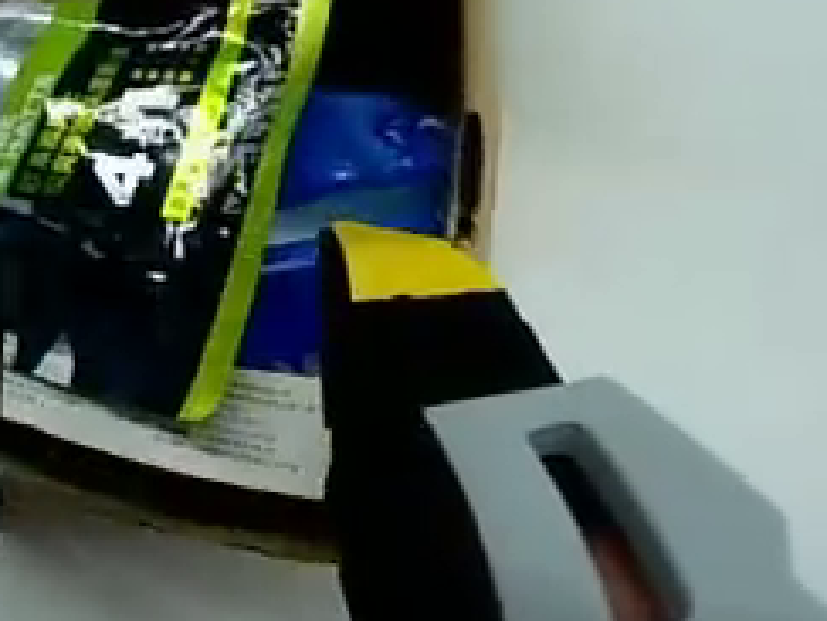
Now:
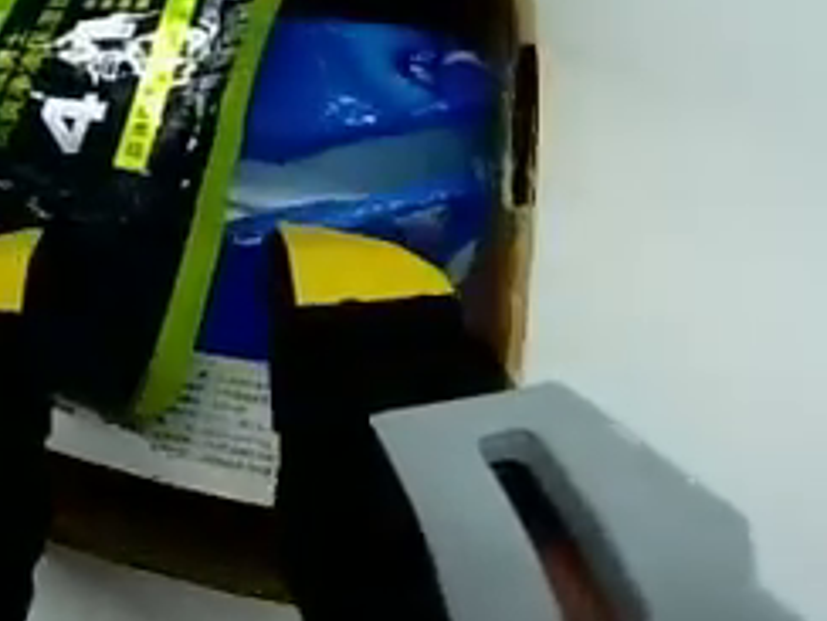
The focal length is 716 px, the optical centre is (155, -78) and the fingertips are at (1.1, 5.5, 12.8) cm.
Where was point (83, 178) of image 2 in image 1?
[133, 225]
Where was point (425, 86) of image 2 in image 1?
[398, 147]
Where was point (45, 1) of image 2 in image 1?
[94, 69]
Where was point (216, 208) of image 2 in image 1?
[253, 254]
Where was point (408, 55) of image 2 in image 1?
[386, 121]
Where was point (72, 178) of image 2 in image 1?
[123, 224]
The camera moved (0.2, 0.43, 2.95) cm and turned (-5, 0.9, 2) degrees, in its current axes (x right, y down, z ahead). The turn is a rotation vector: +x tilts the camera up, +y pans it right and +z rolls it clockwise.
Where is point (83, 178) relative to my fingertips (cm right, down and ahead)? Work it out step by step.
Same point in image 1: (133, 225)
Lens distortion: too large to triangulate
Estimated depth ~ 13.7 cm
Right of the camera ~ -1.5 cm
Down from the camera ~ 5.1 cm
Offset = (right, down, depth) - fingertips = (-1.5, 5.1, 13.7) - (1.1, 5.5, 12.8) = (-2.6, -0.4, 0.9) cm
Would closing now pinch that exact spot? maybe
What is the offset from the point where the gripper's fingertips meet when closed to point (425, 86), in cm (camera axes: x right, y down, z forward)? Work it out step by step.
Same point in image 1: (398, 147)
Lens distortion: large, but it mostly cancels out here
Without the rotation = (398, 147) rotated by (5, -0.9, -2) degrees = (387, 71)
Disparity in x = 387 - 425 = -38 px
Pixels from centre = 387 - 155 = 232 px
Depth = (focal length * move right - pixels from centre * move ahead) / disparity = (716 * 0.2 - 232 * 2.95) / (-38) = (143.2 - 684.4) / (-38) = -541.2 / (-38) = 14.2 cm
Right of the camera ~ 5.7 cm
Down from the camera ~ 3.5 cm
Offset = (right, down, depth) - fingertips = (5.7, 3.5, 14.2) - (1.1, 5.5, 12.8) = (4.6, -2.0, 1.4) cm
Would closing now pinch that exact spot? no
